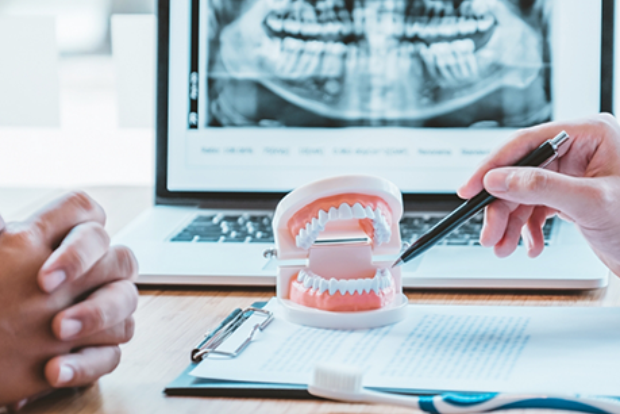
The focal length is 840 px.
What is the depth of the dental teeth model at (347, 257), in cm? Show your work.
Edges: (342, 175), (342, 329)
Real size ≈ 15.4 cm
Apparent size = 329 - 175 = 154 px
Distance from the camera = focal length × real size / apparent size = 840 × 15.4 / 154 = 84.0 cm
